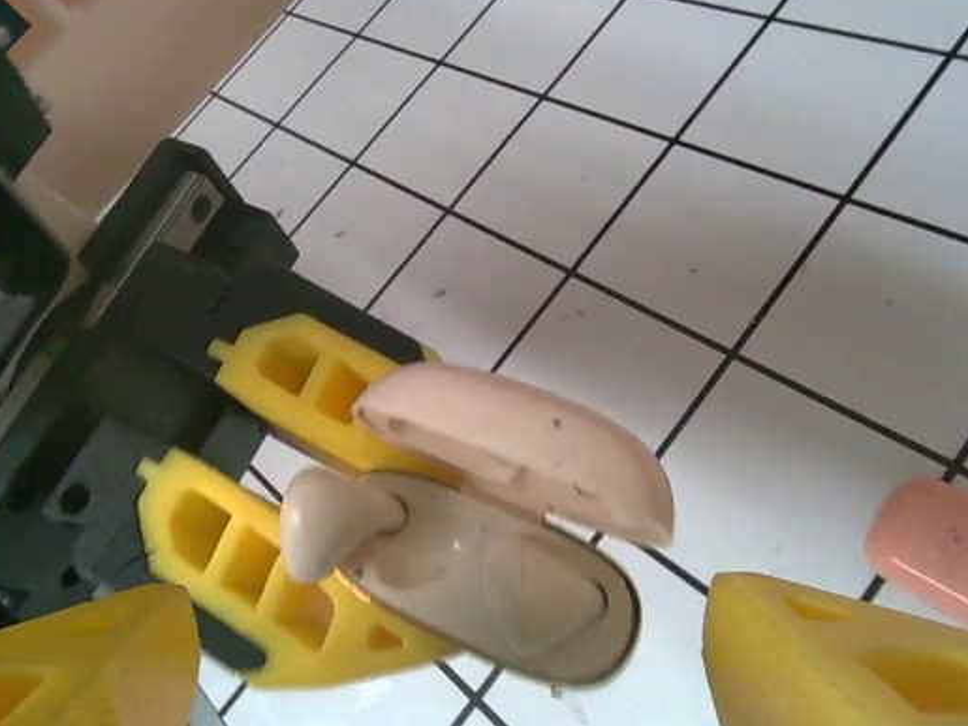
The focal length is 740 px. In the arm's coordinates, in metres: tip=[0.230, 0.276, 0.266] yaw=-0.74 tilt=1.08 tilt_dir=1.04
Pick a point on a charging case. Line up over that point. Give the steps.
Charging case: at (515, 591)
Going straight down, the gripper lands at: (500, 649)
Error right in the image ~ 0.004 m
Error up in the image ~ 0.008 m
Image right, in the arm's axes = (cos(yaw), sin(yaw)) = (cos(-0.74), sin(-0.74)) = (0.738, -0.674)
Image up, in the arm's axes = (-sin(yaw), cos(yaw)) = (0.674, 0.738)
Move = error right * image right + error up * image up = 0.004 * (0.738, -0.674) + 0.008 * (0.674, 0.738) = (0.008, 0.003) m
New position = tip + move = (0.230, 0.276) + (0.008, 0.003) = (0.238, 0.279) m
Distance to move = sqrt(0.008**2 + 0.003**2) = 0.009 m
Already lined up (within 0.02 m)? 0.009 < 0.02, so yes
